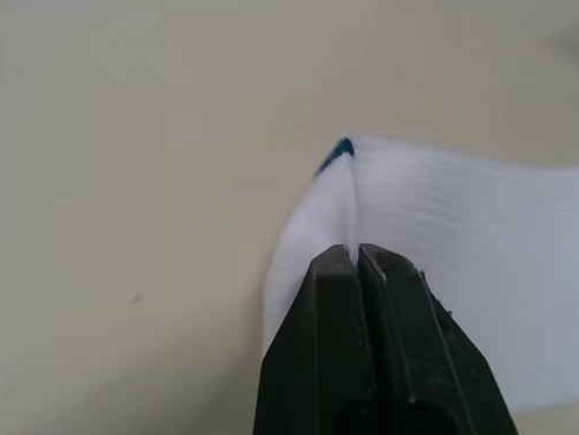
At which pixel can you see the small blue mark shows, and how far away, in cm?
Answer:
<340, 151>, 13.4 centimetres
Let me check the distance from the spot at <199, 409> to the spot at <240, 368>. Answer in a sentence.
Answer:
I get 1.3 centimetres.
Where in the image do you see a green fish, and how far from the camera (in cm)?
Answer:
I can't tell, because I don't see any green fish.
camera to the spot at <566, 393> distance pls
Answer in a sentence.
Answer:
I'd say 10.2 centimetres.
